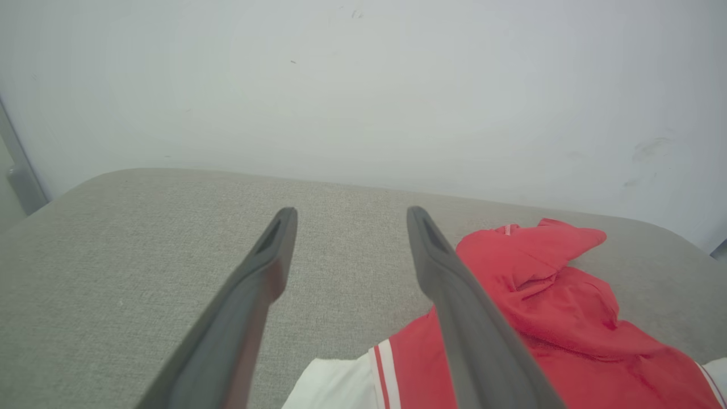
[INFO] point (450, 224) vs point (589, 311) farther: Point (450, 224)
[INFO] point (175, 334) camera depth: 0.215 m
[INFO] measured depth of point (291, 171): 0.623 m
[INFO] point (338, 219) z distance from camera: 0.374 m
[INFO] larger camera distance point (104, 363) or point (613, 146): Point (613, 146)
